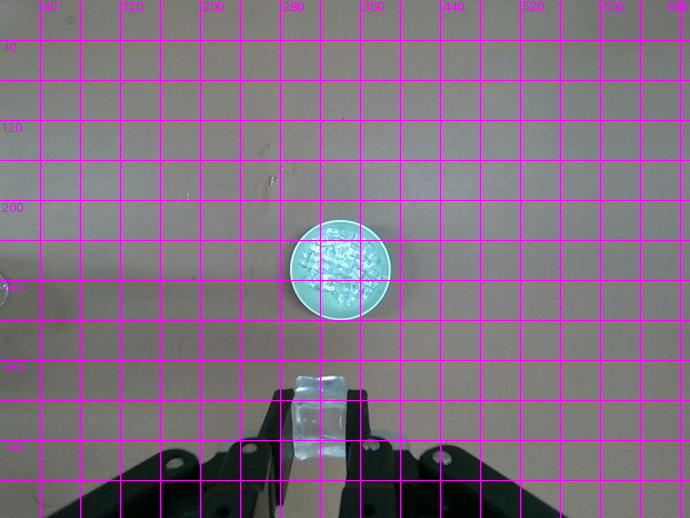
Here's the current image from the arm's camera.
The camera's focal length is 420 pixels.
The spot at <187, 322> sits 623 millimetres from the camera.
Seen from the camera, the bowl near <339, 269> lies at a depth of 587 millimetres.
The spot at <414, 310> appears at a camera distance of 613 millimetres.
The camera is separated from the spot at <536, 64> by 578 millimetres.
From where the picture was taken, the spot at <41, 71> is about 595 millimetres away.
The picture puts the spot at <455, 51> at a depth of 579 millimetres.
